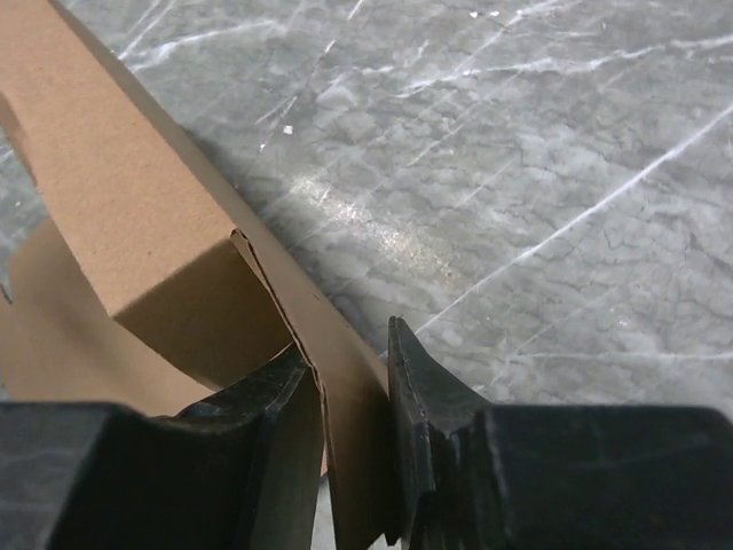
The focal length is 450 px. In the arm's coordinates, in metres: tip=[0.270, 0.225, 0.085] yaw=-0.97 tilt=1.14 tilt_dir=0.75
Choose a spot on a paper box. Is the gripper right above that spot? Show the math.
Paper box: at (156, 291)
Going straight down, the gripper lands at: (358, 328)
Error right in the image ~ -0.029 m
Error up in the image ~ 0.003 m
Image right, in the arm's axes = (cos(yaw), sin(yaw)) = (cos(-0.97), sin(-0.97)) = (0.565, -0.825)
Image up, in the arm's axes = (-sin(yaw), cos(yaw)) = (0.825, 0.565)
Move = error right * image right + error up * image up = -0.029 * (0.565, -0.825) + 0.003 * (0.825, 0.565) = (-0.014, 0.026) m
New position = tip + move = (0.270, 0.225) + (-0.014, 0.026) = (0.256, 0.251) m
Distance to move = sqrt((-0.014)**2 + 0.026**2) = 0.030 m
Lined up (within 0.02 m)? 0.030 >= 0.02, so no
